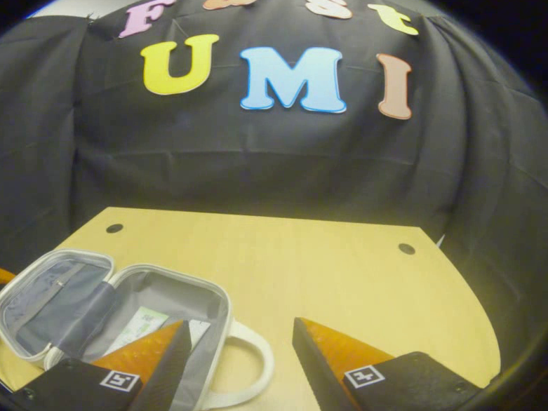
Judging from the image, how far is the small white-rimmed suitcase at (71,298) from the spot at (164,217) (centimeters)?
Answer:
44.2 cm.
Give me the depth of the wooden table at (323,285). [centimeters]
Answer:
42.0 cm.
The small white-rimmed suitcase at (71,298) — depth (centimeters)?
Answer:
21.6 cm.
